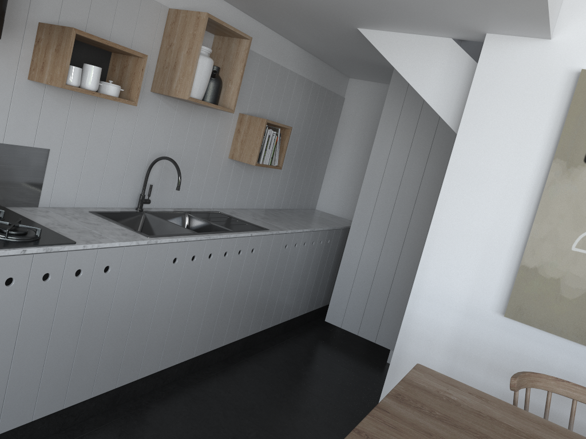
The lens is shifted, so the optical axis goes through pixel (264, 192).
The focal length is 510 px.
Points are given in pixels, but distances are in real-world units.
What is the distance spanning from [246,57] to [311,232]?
1504 millimetres

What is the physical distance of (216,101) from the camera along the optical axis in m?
3.13

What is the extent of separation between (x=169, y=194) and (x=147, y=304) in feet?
3.14

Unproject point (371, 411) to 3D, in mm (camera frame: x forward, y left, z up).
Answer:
(1294, -278, -562)

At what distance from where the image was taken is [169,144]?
10.5 feet

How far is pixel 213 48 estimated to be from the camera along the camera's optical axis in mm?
3279

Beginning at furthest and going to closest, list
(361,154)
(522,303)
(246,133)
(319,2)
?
(361,154)
(246,133)
(319,2)
(522,303)

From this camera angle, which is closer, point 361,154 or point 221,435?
point 221,435

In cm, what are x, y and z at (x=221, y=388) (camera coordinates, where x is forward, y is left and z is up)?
(300, 25, -116)

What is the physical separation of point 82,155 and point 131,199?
48 centimetres

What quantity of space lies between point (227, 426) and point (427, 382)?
1415 mm

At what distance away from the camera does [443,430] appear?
129 centimetres

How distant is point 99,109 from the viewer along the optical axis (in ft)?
8.78

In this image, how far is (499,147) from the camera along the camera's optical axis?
2554mm

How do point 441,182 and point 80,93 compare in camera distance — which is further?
point 441,182

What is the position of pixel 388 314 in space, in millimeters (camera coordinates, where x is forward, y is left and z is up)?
(4032, -995, -976)

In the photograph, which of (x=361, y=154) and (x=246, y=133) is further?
(x=361, y=154)

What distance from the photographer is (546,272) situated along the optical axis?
2.38m

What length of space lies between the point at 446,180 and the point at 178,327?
1664 mm

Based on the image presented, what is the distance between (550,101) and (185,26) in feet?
6.33

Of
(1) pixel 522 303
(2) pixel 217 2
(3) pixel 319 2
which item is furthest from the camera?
(2) pixel 217 2

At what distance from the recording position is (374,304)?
4.09 metres

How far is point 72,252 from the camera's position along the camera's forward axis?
2056 millimetres
